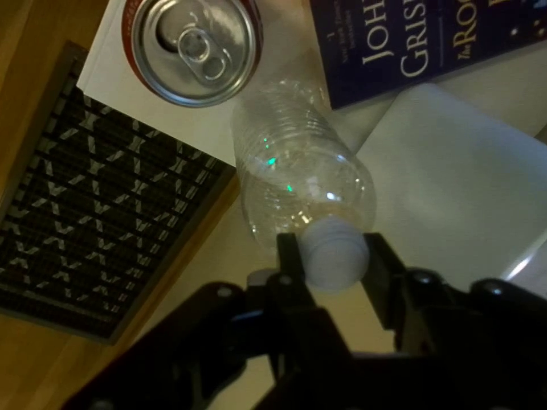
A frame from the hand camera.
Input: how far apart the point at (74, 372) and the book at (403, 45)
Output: 59.8 inches
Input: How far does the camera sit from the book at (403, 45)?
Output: 11.6 inches
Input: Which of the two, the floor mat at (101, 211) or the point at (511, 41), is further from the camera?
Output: The floor mat at (101, 211)
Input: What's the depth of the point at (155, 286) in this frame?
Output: 51.6 inches
